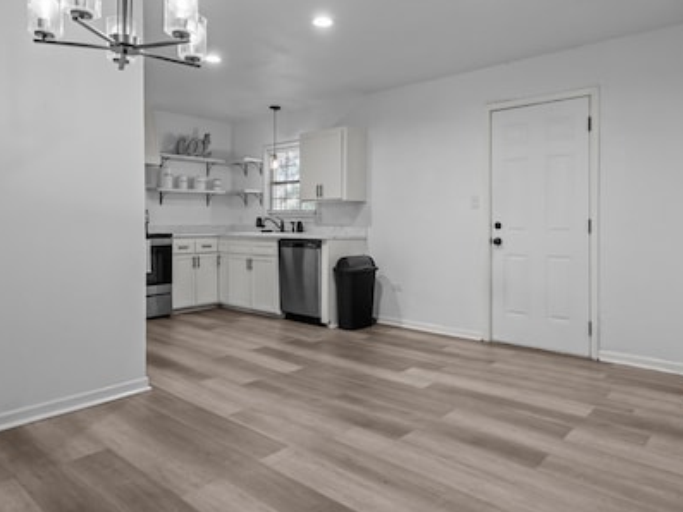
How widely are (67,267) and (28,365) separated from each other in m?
0.56

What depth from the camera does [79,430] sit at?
8.69ft

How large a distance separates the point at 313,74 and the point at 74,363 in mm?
3298

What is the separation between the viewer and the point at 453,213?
479cm

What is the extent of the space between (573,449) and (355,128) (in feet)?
13.1

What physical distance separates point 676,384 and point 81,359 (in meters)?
3.84

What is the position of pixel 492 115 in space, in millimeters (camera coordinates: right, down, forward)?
(1377, -1278, 4481)

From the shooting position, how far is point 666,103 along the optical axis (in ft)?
11.8

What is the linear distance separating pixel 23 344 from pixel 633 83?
4438 millimetres

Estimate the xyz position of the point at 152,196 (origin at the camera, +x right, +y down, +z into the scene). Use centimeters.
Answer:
(-241, -76, 637)

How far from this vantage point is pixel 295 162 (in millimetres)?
6549

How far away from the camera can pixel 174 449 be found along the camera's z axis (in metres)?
2.43

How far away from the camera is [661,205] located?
11.9ft

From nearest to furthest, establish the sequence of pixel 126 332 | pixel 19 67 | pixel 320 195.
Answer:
pixel 19 67 < pixel 126 332 < pixel 320 195

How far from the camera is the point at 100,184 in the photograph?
2.98m

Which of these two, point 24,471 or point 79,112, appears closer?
point 24,471

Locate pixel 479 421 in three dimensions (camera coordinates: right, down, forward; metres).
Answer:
(0.76, 0.91, 2.76)

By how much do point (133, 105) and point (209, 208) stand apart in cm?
399

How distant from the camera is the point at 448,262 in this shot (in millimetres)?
4857

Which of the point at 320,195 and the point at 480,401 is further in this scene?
the point at 320,195

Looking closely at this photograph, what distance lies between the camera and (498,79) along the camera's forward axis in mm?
4447

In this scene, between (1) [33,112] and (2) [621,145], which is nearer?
(1) [33,112]

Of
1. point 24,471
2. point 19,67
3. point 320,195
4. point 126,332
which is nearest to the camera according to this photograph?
point 24,471
